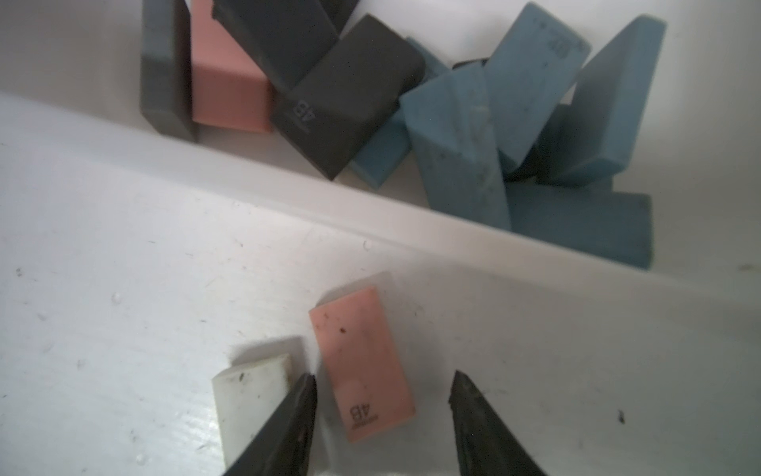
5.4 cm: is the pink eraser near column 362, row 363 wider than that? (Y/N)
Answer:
N
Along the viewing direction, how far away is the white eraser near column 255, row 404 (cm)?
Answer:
That's 9.1 cm.
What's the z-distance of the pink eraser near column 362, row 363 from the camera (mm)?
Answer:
Looks like 93 mm.
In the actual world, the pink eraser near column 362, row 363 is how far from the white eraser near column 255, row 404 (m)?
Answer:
The distance is about 0.039 m.
